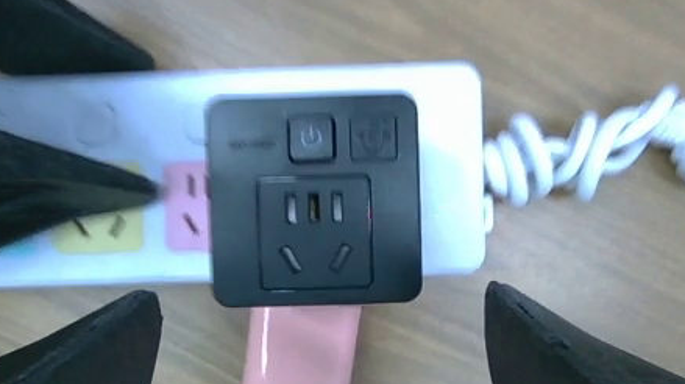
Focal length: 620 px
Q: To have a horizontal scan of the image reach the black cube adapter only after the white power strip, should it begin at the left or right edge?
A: Left
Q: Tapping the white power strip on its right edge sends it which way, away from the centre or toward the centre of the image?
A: Away from the centre
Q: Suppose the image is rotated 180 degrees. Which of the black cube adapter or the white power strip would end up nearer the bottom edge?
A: The white power strip
